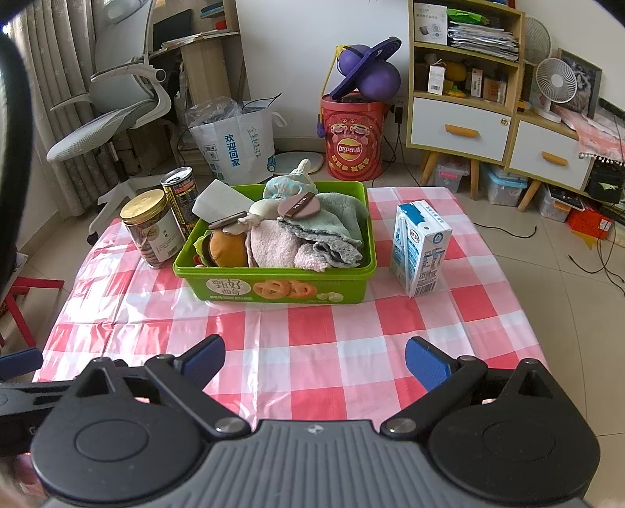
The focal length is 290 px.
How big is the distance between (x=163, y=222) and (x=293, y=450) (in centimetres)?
44.0

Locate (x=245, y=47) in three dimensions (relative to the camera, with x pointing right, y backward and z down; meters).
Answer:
(-0.338, -1.073, -1.085)

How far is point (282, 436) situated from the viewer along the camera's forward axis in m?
0.053

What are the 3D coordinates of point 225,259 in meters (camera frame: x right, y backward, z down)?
(-0.112, -0.350, -0.015)

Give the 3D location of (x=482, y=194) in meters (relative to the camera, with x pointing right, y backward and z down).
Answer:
(0.708, -1.056, -0.324)

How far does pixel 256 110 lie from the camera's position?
1.085 metres

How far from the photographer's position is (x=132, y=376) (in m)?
0.075

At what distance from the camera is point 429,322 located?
1.096ft

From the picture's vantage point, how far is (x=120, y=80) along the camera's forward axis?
2.718 feet

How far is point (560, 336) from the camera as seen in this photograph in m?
0.600

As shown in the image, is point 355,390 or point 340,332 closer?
point 355,390

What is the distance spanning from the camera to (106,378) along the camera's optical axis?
0.225ft

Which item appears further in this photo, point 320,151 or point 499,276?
point 320,151

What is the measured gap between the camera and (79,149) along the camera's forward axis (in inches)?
29.05

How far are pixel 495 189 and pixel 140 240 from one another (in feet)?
3.896

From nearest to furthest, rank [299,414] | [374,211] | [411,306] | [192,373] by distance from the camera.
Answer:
1. [192,373]
2. [299,414]
3. [411,306]
4. [374,211]

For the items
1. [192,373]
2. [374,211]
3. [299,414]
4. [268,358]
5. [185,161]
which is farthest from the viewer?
[185,161]

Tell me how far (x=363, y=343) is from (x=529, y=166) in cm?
101.5

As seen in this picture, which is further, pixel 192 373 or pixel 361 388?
pixel 361 388

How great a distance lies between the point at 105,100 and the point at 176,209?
46.47 inches

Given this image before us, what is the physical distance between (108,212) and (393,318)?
1.345m

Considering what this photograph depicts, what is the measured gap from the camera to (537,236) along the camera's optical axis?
88.1 cm

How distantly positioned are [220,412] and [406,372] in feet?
0.892
